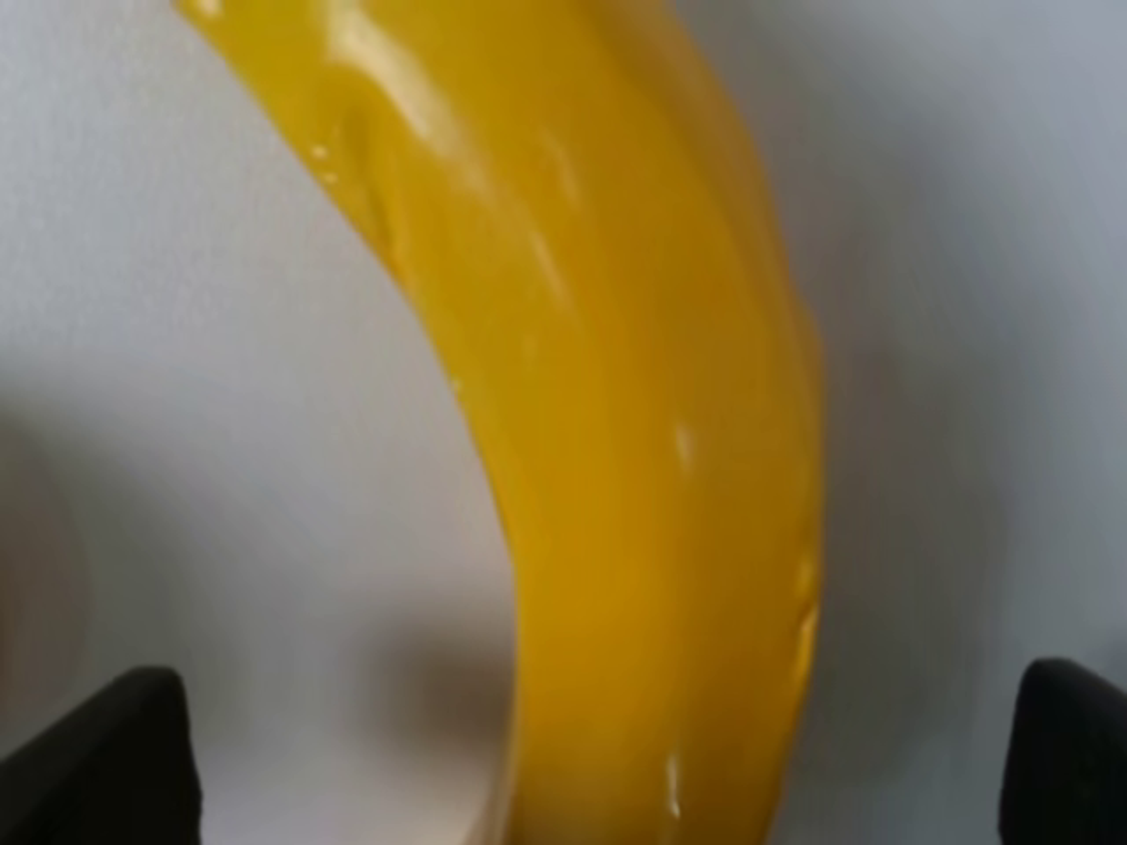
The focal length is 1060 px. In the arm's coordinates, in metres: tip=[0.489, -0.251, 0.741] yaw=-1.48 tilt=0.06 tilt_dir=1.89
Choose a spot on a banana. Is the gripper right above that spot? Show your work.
Banana: pixel (599, 423)
Where the gripper would land: (601, 701)
Gap right in the picture ~ 0.000 m
Gap up in the picture ~ 0.040 m
Picture right, in the arm's axes = (cos(yaw), sin(yaw)) = (cos(-1.48), sin(-1.48)) = (0.091, -0.996)
Picture up, in the arm's axes = (-sin(yaw), cos(yaw)) = (0.996, 0.091)
Move = gap right * picture right + gap up * picture up = 0.000 * (0.091, -0.996) + 0.040 * (0.996, 0.091) = (0.040, 0.004) m
New position = tip + move = (0.489, -0.251) + (0.040, 0.004) = (0.529, -0.247) m
Distance to move = sqrt(0.040**2 + 0.004**2) = 0.040 m
Lined up (within 0.02 m)? 0.040 >= 0.02, so no
